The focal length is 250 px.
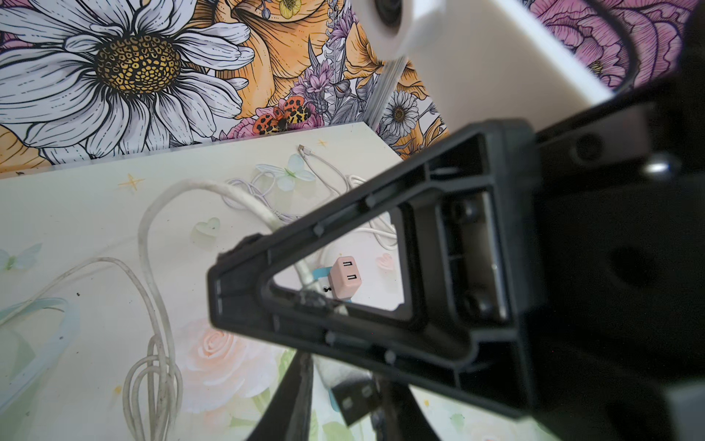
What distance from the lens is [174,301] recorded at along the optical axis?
11.93 inches

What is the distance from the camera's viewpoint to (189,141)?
485 mm

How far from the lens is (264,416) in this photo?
2.50 inches

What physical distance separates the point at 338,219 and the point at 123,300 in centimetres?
35.0

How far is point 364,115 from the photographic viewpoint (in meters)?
0.79

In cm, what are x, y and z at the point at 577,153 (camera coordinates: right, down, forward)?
(5.3, -1.3, 5.6)

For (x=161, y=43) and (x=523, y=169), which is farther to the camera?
(x=161, y=43)

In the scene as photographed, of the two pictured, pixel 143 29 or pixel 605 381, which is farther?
pixel 143 29

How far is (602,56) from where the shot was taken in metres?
0.42

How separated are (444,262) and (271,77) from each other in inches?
21.24

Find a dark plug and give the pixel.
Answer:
(354, 400)

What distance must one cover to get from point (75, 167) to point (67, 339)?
9.63 inches

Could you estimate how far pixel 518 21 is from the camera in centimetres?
7.0

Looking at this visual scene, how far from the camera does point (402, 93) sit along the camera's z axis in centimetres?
71.1

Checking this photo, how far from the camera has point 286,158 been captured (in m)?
0.53

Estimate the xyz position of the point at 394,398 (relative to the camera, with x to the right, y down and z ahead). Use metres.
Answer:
(0.014, 0.047, 0.067)

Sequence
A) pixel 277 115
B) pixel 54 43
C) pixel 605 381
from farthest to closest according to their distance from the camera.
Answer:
pixel 277 115, pixel 54 43, pixel 605 381

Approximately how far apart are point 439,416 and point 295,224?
0.38m
